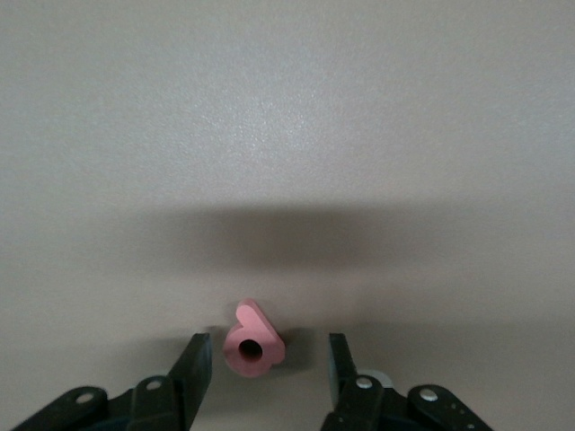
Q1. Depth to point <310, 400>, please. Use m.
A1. approx. 0.172 m

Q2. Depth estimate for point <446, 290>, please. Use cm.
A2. approx. 16.7 cm

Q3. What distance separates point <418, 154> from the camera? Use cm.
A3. approx. 15.9 cm

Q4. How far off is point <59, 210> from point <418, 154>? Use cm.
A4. approx. 16.6 cm

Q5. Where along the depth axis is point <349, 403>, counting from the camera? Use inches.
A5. approx. 4.0 in

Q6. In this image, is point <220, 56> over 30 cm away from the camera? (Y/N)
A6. N

